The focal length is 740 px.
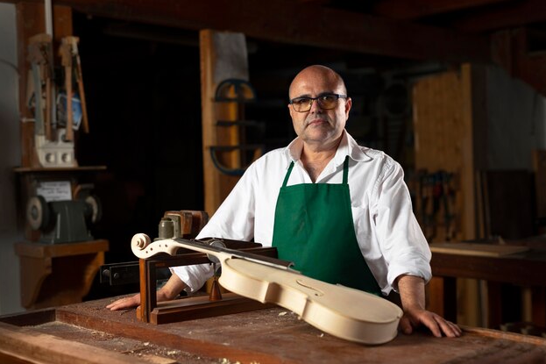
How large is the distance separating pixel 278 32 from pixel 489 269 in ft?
8.20

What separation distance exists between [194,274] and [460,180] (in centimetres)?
517

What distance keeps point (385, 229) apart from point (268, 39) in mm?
3439

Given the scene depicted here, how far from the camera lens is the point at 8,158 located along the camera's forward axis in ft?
14.9

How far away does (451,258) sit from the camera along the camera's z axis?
4692 millimetres

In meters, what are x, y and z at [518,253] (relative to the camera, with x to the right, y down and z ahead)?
(1.52, 0.44, 4.57)

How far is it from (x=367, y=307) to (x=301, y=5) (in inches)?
168

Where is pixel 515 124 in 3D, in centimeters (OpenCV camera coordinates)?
(266, -63, 809)

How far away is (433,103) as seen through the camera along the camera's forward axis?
7.65 m

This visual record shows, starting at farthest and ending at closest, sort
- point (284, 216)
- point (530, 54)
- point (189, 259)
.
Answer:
point (530, 54)
point (284, 216)
point (189, 259)

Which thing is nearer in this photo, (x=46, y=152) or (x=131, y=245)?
(x=131, y=245)

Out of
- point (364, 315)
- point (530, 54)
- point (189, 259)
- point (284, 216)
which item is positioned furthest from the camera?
point (530, 54)

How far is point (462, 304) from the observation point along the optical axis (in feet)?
23.0

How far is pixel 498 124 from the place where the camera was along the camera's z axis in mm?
7775

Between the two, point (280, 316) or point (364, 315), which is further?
point (280, 316)

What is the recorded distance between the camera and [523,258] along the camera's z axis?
171 inches

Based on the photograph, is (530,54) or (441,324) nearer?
(441,324)

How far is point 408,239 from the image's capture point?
2580mm

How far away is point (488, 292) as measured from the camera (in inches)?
190

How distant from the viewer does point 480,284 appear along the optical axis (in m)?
7.01

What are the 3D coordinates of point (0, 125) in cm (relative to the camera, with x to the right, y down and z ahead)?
(-166, -34, 451)

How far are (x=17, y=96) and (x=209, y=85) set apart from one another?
4.62 feet

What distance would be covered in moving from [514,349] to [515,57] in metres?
6.21
